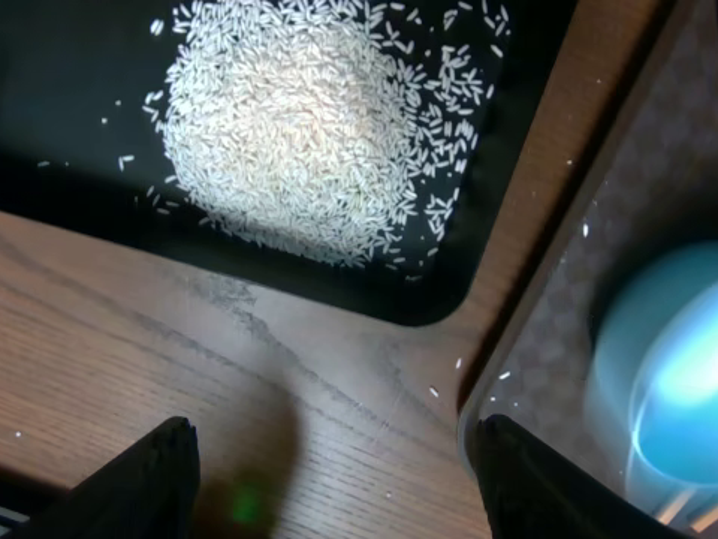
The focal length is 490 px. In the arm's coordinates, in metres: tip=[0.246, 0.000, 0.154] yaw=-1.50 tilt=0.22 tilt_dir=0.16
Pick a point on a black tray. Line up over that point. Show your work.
Black tray: pixel (2, 74)
Spot straight below the gripper: (337, 262)
Error right in the picture ≈ -0.166 m
Error up in the picture ≈ 0.093 m
Picture right, in the arm's axes = (cos(yaw), sin(yaw)) = (cos(-1.50), sin(-1.50)) = (0.071, -0.997)
Picture up, in the arm's axes = (-sin(yaw), cos(yaw)) = (0.997, 0.071)
Move = error right * picture right + error up * picture up = -0.166 * (0.071, -0.997) + 0.093 * (0.997, 0.071) = (0.081, 0.172) m
Goal = tip + move = (0.246, 0.000) + (0.081, 0.172) = (0.327, 0.172) m
Distance to move = sqrt(0.081^2 + 0.172^2) = 0.190 m
Lined up already (within 0.02 m)? 0.190 >= 0.02, so no
